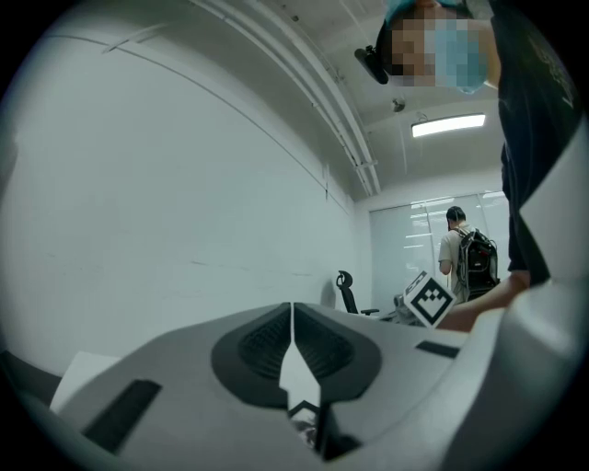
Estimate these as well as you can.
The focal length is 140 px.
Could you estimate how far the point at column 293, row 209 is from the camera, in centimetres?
116.5cm
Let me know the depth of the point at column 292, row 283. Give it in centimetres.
103.5cm
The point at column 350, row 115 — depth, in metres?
1.227m
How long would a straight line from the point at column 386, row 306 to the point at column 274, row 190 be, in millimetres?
2614mm
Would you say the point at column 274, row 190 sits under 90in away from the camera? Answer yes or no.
yes
